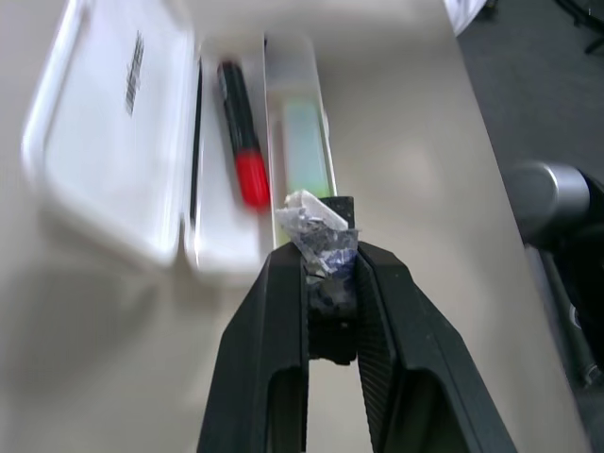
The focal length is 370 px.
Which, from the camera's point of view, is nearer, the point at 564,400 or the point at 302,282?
the point at 302,282

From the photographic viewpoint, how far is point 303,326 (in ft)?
0.209

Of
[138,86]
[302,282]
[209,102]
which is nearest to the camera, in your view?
[302,282]

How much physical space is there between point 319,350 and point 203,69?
0.232 m

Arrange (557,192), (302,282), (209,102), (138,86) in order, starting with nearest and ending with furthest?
(302,282) → (138,86) → (209,102) → (557,192)

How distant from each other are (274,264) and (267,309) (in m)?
0.013

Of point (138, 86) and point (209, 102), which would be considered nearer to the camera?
point (138, 86)

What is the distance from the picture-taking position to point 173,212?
0.616ft

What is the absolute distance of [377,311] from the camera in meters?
0.068

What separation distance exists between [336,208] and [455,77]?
0.255m

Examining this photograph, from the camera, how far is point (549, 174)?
1.198 feet

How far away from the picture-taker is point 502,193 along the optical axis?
243mm

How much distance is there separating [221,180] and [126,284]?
7.8 centimetres

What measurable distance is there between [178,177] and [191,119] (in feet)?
0.151

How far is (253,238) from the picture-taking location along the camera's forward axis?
20.4 centimetres

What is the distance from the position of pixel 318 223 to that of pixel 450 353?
41 mm

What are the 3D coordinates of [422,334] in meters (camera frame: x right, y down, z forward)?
(0.021, 0.018, 0.064)

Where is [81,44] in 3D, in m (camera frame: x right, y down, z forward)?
(-0.088, -0.074, 0.148)

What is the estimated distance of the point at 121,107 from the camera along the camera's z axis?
0.168 metres

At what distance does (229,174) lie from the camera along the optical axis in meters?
0.224

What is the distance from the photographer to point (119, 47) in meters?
0.175

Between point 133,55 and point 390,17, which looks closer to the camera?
point 133,55

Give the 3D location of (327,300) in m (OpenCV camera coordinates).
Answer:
(0.006, 0.016, 0.082)
